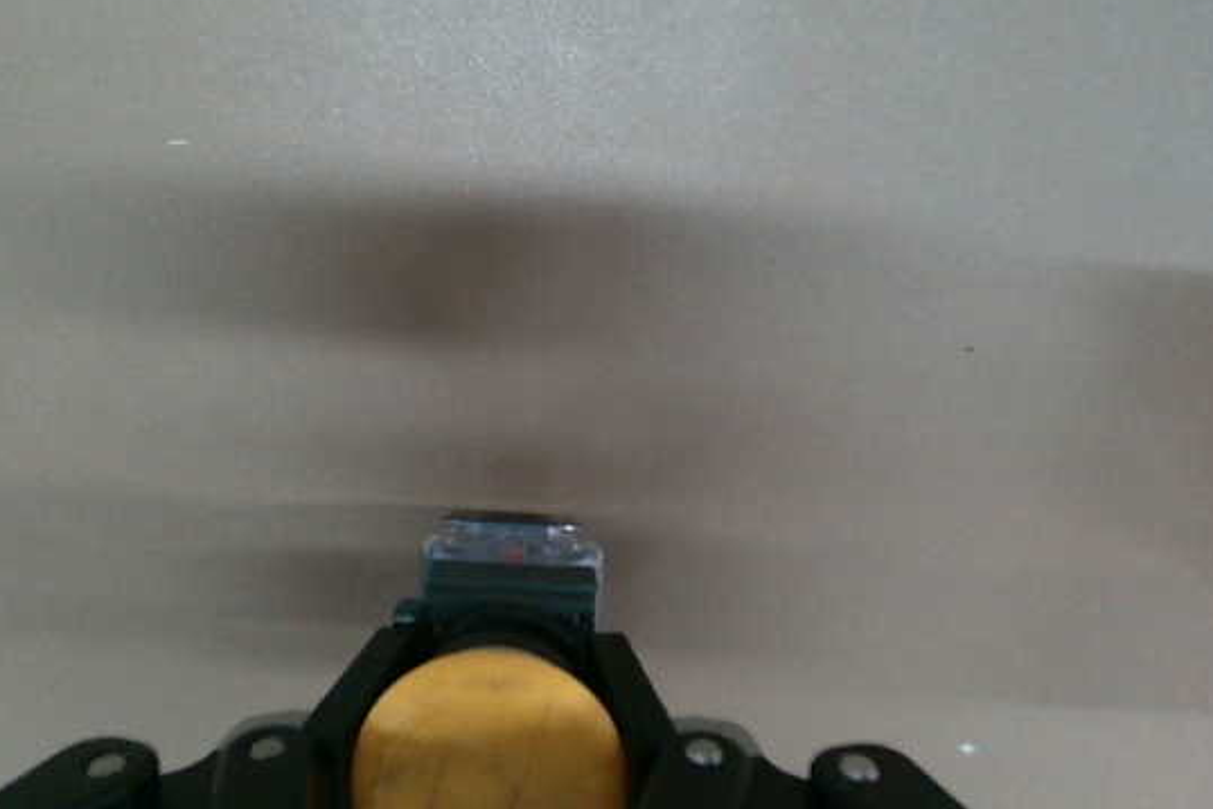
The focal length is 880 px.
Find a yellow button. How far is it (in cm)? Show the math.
Location: (485, 756)
Opposite edges: (352, 775), (623, 775)
Span in pixels = 623 - 352 = 271 px
Physical span ≈ 3.7 cm
Distance from the camera = focal length * physical span / span in pixels = 880 * 3.7 / 271 = 12.0 cm
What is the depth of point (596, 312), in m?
0.189
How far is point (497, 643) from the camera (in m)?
0.128
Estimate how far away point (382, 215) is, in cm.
18.3
